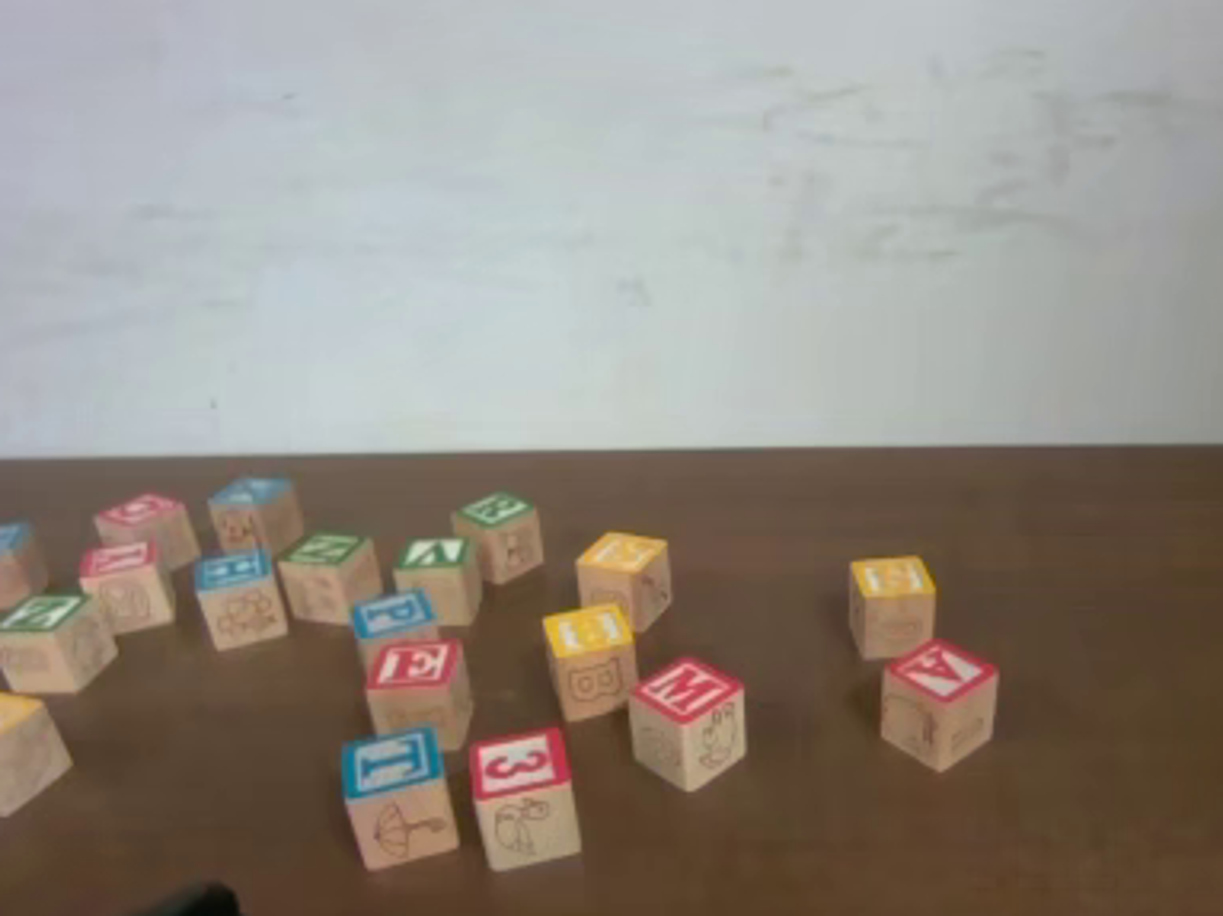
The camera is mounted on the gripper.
[request] From the camera's view, which side of the yellow block at (582, 633) should I push, left or right, to slide it away from the pale block at (937, 716)?
[reply] right
[request] If a cursor that belongs on the pale block at (937, 716) sat on the yellow block at (582, 633) instead, which way would it be off, right or left?
[reply] left
